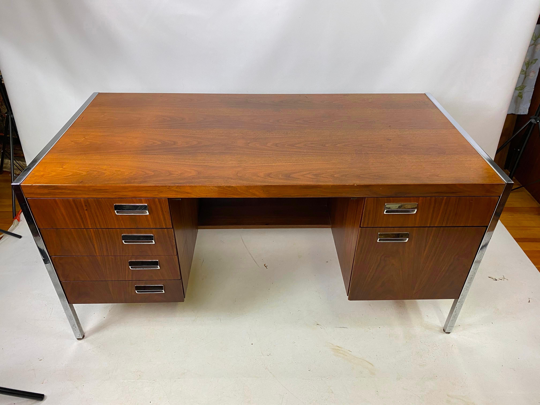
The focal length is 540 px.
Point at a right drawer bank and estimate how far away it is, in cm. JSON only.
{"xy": [417, 246], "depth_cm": 183.4}
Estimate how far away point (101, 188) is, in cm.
167.8
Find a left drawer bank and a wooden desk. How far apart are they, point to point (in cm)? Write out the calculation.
Left drawer bank: pixel (112, 248), depth ≈ 182.3 cm
Wooden desk: pixel (259, 180), depth ≈ 170.7 cm
Offset across the image ≈ 55.1 cm
Depth offset = 182.3 - 170.7 = 11.6 cm
Total distance = sqrt(offset across the image^2 + depth offset^2) = sqrt(55.1^2 + 11.6^2) = 56.3 cm
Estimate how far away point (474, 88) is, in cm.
245.7
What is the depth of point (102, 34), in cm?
232.1
